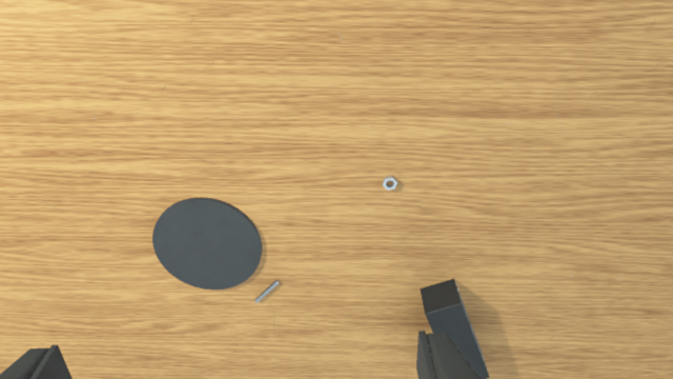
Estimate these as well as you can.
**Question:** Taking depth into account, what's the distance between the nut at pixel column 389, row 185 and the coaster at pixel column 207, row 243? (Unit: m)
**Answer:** 0.155 metres

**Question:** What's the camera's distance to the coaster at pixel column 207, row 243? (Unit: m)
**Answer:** 0.402 metres

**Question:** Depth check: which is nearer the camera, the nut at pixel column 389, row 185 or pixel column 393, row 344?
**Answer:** the nut at pixel column 389, row 185

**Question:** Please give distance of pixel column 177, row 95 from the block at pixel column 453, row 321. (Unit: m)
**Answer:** 0.275 metres

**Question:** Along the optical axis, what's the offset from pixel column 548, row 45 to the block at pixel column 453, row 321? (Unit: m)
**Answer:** 0.073 metres

